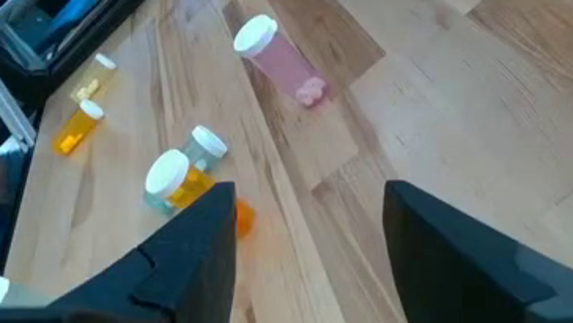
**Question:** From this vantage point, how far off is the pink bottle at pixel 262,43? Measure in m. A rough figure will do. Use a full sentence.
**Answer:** The pink bottle at pixel 262,43 appears at a camera distance of 0.28 m.

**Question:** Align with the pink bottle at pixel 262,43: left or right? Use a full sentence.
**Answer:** With the gripper as reference, the pink bottle at pixel 262,43 sits to the left.

